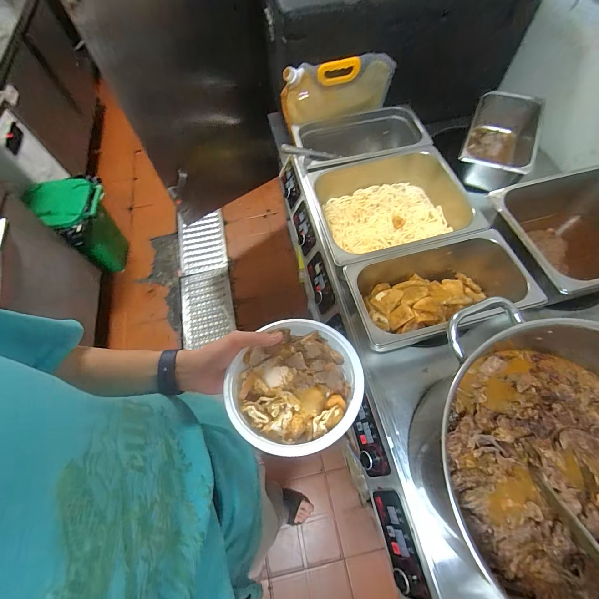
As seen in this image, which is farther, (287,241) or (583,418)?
(287,241)

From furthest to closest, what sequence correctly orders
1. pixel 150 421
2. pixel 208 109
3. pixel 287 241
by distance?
pixel 287 241 → pixel 208 109 → pixel 150 421

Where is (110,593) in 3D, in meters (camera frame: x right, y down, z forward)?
(-0.117, 0.183, 0.188)

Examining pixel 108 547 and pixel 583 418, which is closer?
pixel 108 547

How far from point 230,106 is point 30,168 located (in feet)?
3.77

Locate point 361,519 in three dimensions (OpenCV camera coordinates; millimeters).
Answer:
(246, 877, 1207)

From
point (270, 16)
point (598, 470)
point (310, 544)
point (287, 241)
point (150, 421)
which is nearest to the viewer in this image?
point (150, 421)

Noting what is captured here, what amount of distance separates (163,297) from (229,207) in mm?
725

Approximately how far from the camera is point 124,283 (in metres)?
1.92

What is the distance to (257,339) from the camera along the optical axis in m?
0.39

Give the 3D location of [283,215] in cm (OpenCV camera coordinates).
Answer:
(-10.7, -55.7, 200.5)

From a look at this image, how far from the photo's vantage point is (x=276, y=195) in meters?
2.03

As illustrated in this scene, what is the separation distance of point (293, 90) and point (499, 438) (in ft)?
2.79

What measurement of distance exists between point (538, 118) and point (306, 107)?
67.3 cm

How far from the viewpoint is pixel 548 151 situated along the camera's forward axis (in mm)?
865

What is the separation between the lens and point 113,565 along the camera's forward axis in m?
0.20

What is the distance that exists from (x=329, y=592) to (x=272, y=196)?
6.624 feet

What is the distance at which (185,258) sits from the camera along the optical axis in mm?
1937

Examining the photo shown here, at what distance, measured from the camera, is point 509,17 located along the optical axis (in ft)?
2.48

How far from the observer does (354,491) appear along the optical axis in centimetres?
126.1

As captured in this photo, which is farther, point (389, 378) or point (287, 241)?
point (287, 241)

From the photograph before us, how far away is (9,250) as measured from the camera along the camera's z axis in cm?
131.9

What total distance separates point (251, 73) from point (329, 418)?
153.7 cm
